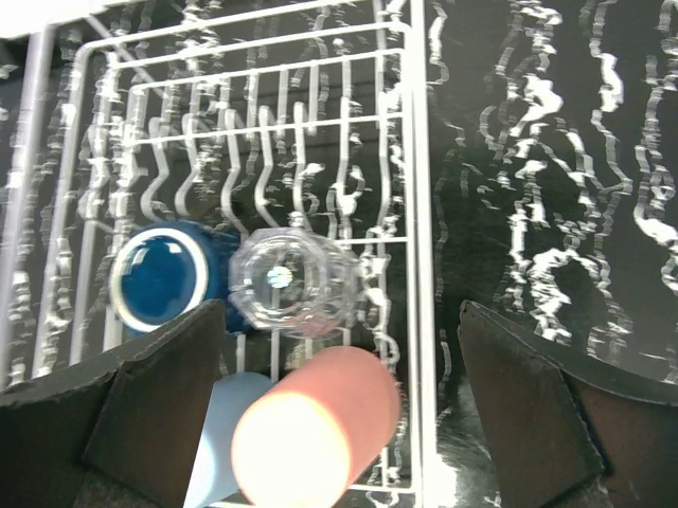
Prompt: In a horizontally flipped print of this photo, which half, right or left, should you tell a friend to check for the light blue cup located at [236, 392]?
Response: Right

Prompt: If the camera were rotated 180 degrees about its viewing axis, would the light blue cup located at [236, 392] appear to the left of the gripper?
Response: No

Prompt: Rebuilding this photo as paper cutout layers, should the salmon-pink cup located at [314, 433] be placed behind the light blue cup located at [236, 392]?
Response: No

